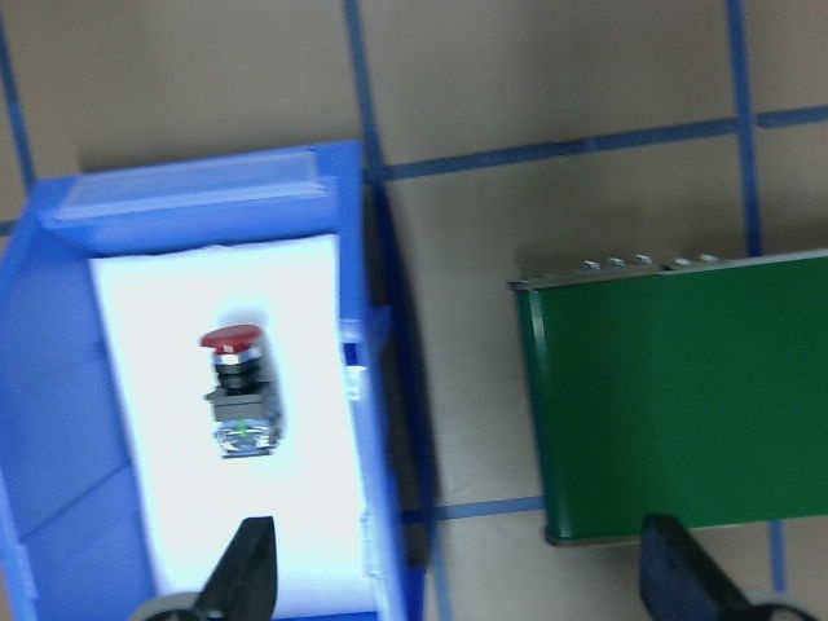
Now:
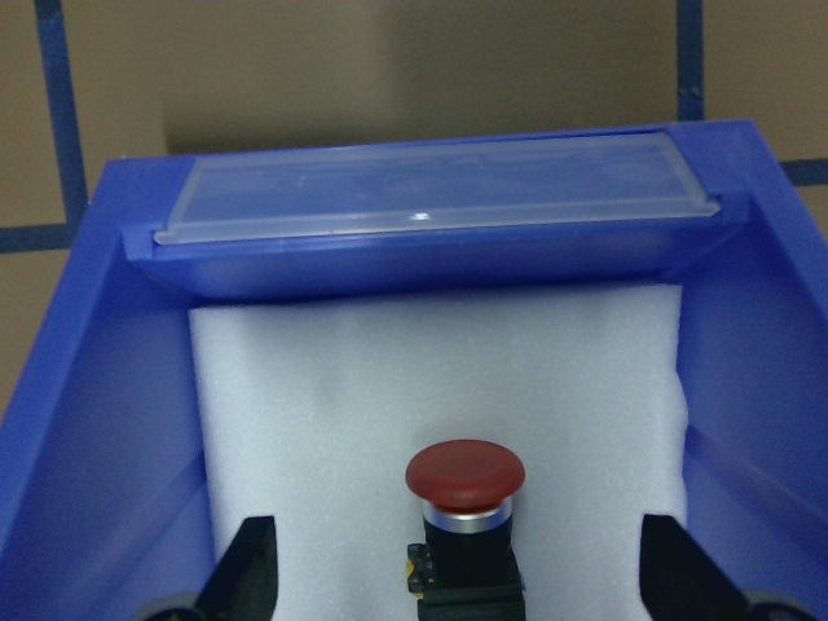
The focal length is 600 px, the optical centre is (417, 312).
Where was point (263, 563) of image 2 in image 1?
on the gripper
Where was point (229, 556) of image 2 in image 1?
on the gripper
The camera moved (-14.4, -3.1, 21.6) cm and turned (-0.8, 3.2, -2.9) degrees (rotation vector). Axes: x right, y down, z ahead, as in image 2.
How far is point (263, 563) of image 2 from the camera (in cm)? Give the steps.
Match in image 1: it moves with the camera, so can't triangulate
Depth by eye ≈ 13.3 cm
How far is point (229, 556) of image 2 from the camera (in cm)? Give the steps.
Match in image 1: it moves with the camera, so can't triangulate
Depth by eye ≈ 12.4 cm
